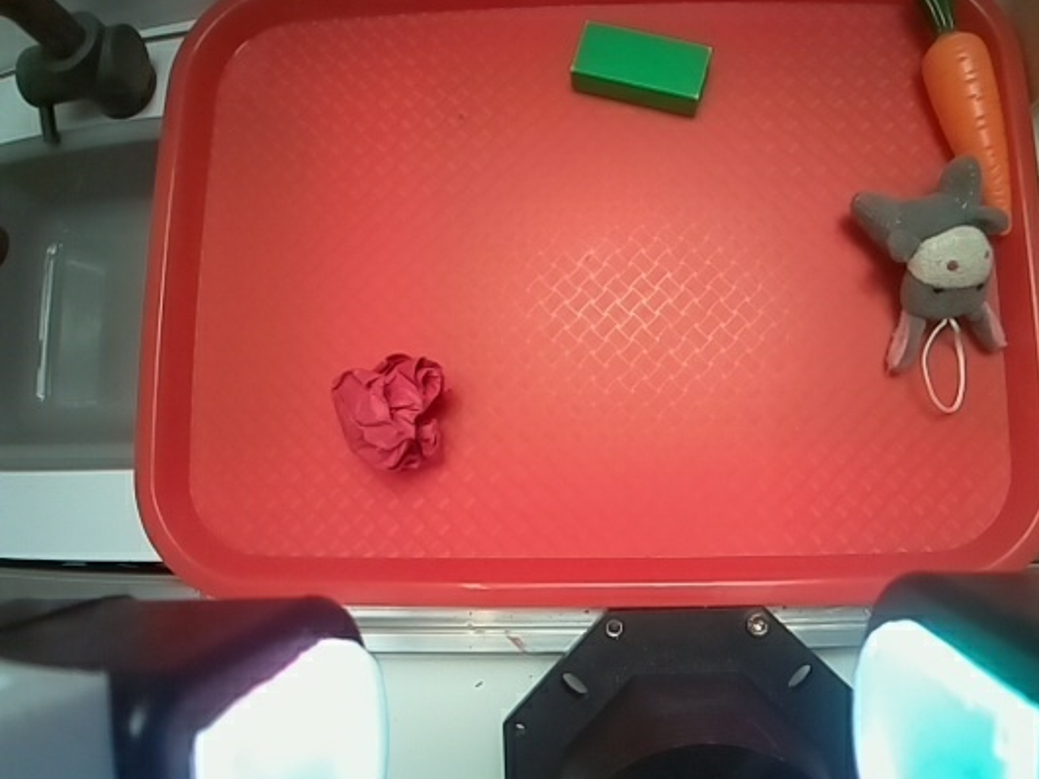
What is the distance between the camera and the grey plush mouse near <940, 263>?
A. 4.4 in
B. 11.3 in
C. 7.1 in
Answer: B.
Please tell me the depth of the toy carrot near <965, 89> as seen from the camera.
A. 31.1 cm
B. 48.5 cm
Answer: A.
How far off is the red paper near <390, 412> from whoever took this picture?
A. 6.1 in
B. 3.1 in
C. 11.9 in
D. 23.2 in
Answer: C.
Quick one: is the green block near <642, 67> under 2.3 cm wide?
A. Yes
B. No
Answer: B.
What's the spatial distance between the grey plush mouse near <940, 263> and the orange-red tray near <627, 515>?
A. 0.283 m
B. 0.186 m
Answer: B.
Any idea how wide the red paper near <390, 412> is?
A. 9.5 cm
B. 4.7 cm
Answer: B.
